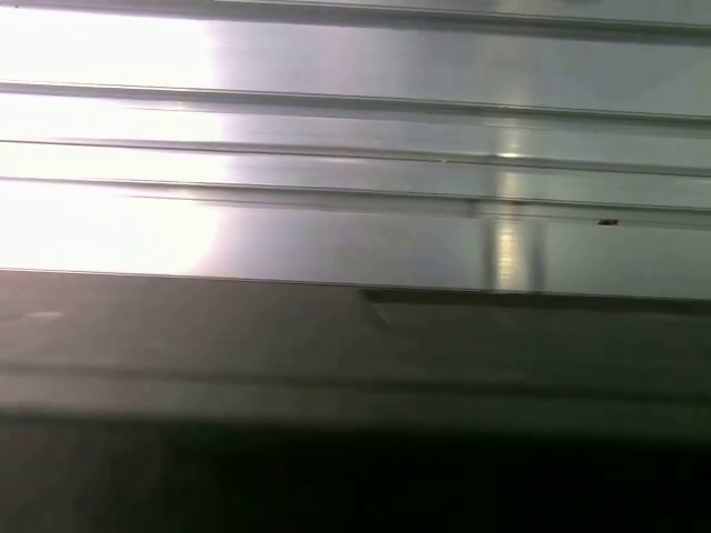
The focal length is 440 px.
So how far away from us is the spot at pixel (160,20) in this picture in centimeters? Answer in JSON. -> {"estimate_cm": 18.9}
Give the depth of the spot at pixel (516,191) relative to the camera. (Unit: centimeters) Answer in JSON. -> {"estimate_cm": 20.2}
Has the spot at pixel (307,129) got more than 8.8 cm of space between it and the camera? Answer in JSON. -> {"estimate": true}
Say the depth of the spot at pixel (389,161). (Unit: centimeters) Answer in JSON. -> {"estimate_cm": 19.9}
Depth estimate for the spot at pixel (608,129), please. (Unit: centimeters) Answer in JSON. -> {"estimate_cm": 19.5}
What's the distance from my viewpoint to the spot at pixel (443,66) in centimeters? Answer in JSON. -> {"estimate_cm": 19.2}
